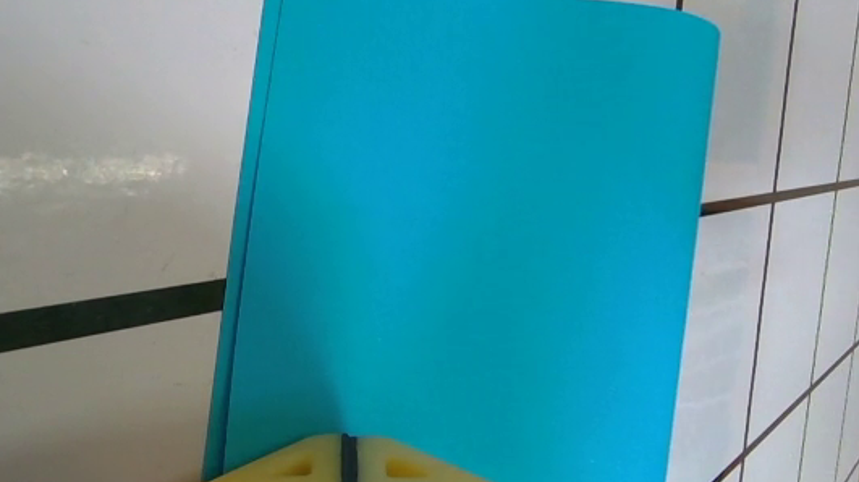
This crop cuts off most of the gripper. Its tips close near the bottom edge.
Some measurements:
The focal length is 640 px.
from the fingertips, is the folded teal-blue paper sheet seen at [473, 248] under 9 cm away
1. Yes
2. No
1.
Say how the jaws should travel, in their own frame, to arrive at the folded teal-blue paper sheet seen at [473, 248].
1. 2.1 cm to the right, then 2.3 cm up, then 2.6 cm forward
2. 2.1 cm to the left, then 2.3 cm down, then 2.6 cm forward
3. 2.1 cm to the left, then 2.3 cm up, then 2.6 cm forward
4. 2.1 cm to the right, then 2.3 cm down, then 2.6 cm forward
1.
